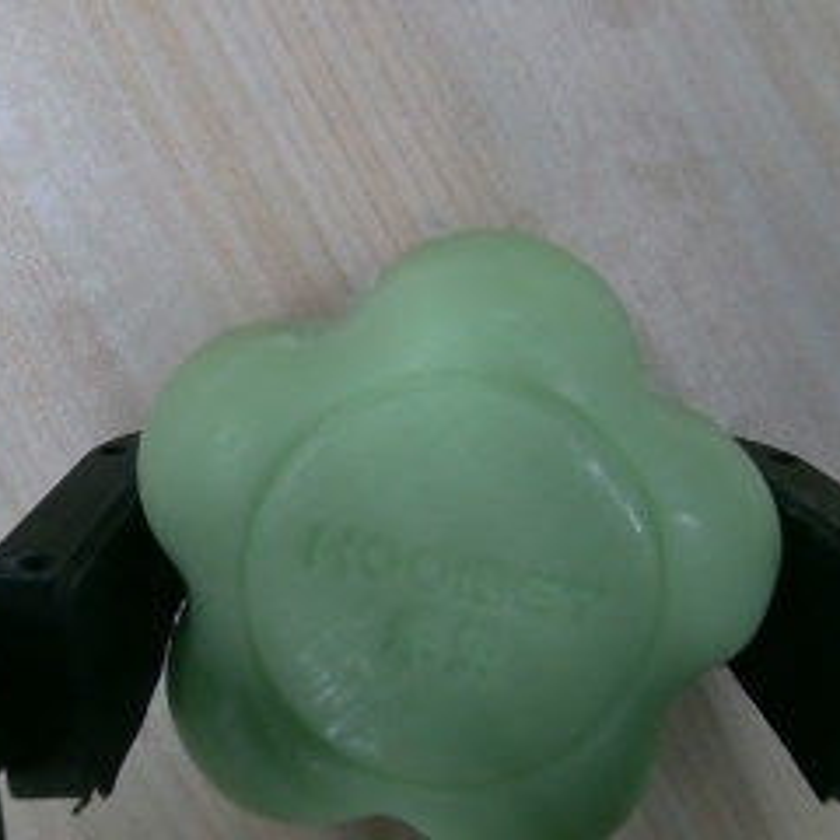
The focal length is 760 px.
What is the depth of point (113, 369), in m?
0.103
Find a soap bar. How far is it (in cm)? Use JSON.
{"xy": [467, 533], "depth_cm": 6.4}
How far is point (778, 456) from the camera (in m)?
0.100
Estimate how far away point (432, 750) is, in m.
0.067
